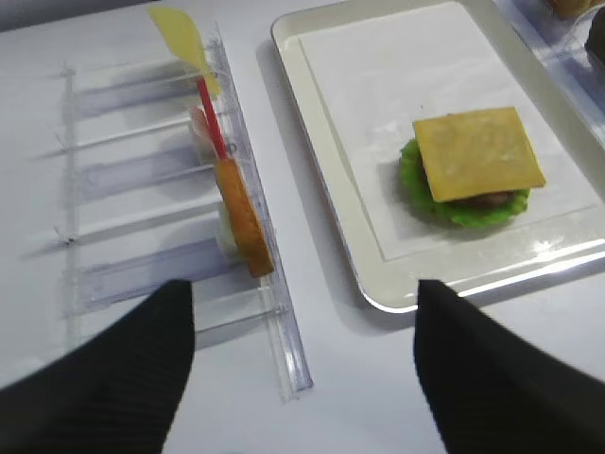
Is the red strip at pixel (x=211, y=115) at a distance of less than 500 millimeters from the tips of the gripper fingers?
yes
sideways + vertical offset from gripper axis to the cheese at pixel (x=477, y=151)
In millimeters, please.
right 149 millimeters and down 31 millimeters
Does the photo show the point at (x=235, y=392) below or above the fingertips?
below
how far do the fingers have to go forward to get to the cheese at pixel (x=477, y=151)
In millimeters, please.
roughly 278 millimeters
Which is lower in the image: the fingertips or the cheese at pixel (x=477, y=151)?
the fingertips
